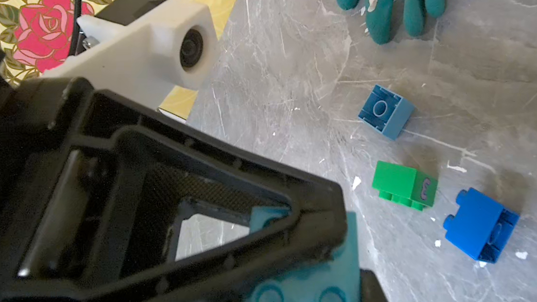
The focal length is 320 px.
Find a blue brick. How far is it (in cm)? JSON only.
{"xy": [480, 228], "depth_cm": 17.4}
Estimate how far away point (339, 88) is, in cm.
33.1
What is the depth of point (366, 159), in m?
0.279
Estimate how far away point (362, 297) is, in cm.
8.3
